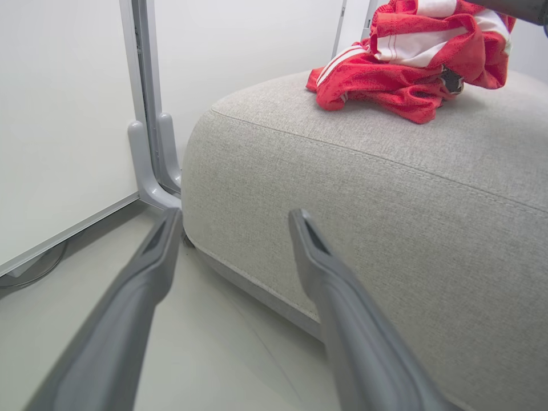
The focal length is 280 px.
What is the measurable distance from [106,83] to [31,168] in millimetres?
196

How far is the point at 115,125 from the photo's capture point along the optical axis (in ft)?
1.684

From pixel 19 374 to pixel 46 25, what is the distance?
0.513 meters

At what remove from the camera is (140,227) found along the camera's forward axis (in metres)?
0.643

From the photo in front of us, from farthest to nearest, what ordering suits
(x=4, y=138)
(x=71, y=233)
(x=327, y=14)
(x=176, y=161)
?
(x=327, y=14)
(x=176, y=161)
(x=71, y=233)
(x=4, y=138)

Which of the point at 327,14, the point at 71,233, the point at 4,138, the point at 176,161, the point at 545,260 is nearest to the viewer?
the point at 545,260

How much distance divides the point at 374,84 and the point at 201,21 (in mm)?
501

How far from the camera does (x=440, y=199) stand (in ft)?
0.824

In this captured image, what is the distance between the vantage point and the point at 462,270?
9.84 inches

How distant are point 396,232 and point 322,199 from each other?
7.4 centimetres

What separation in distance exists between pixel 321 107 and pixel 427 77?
0.363 feet

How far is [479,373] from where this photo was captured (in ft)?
0.908

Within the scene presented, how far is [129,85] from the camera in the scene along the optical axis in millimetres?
510

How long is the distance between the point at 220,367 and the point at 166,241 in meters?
0.413

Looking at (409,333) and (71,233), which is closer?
(409,333)

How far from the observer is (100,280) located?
509 millimetres

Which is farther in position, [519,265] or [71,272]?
[71,272]

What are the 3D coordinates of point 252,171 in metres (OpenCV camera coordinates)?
(-0.025, -0.041, 0.330)

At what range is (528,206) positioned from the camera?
0.232 m

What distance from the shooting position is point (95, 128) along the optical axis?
1.564 feet

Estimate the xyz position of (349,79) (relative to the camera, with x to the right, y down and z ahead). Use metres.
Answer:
(0.078, -0.132, 0.294)

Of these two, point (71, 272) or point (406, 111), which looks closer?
point (406, 111)

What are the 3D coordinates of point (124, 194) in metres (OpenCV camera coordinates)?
(-0.335, -0.025, 0.595)
